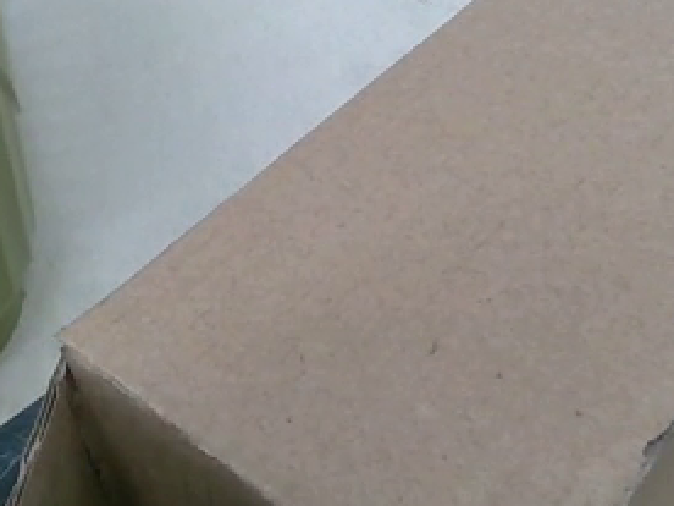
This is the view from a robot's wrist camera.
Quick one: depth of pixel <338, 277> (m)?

0.099 m

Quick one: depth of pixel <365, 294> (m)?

0.097 m

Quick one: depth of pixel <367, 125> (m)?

0.115 m

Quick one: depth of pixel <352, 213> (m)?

0.105 m

